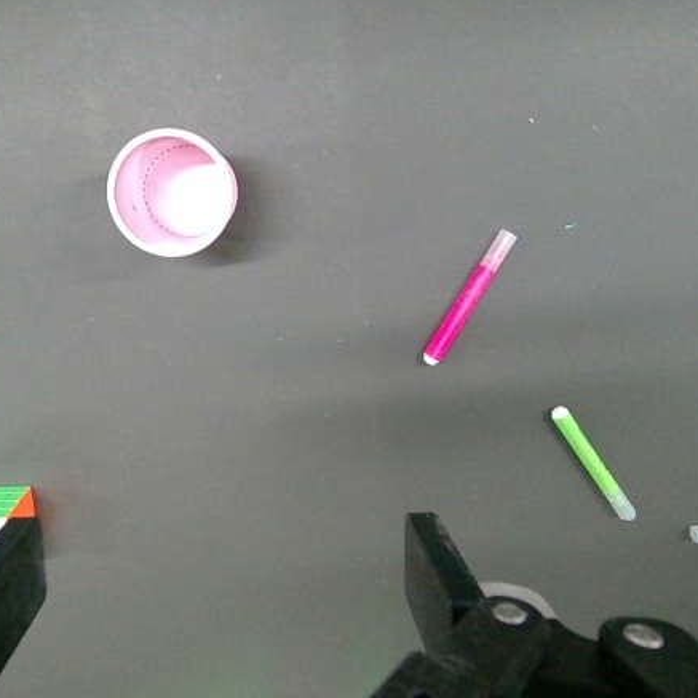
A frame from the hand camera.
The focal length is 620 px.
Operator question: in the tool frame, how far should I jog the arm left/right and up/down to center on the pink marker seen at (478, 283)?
19.5 cm right and 6.2 cm up

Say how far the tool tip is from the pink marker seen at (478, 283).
Around 43.3 cm

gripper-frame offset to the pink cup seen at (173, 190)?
7.0 cm left, 14.2 cm up and 38.2 cm forward

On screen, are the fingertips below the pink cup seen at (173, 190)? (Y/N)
Y

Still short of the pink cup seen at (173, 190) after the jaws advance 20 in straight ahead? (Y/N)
N

